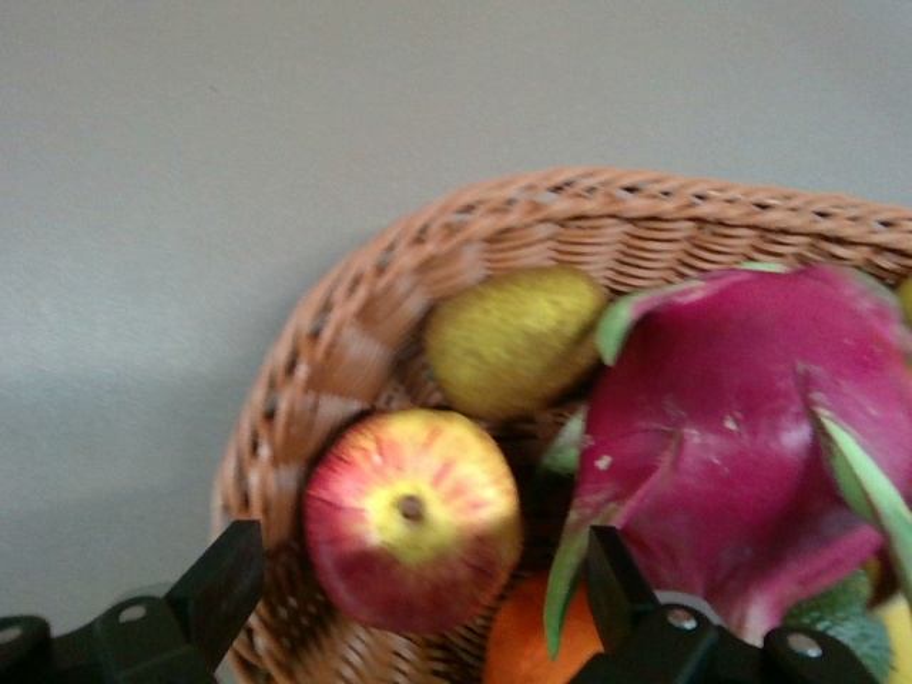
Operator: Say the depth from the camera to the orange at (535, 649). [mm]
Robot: 179
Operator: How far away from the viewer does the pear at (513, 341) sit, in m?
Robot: 0.178
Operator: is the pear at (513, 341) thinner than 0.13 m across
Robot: yes
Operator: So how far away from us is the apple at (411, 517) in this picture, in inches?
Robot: 6.5
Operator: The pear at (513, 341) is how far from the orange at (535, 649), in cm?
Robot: 10.1
